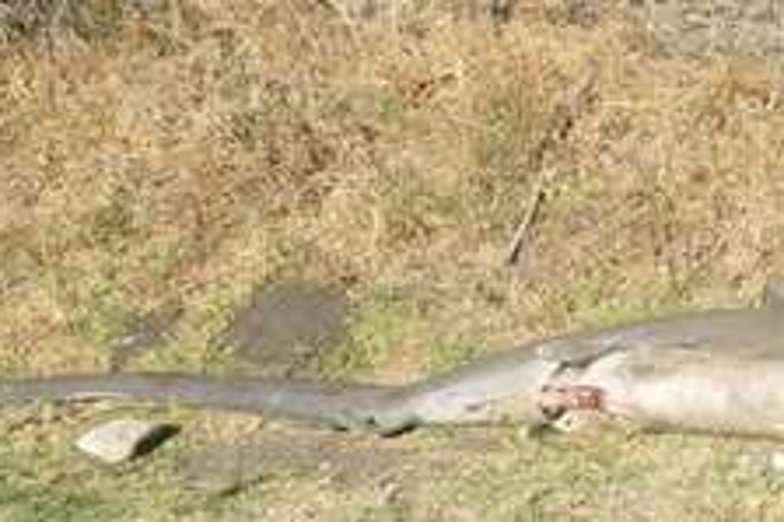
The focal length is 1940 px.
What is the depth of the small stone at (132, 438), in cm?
618.4
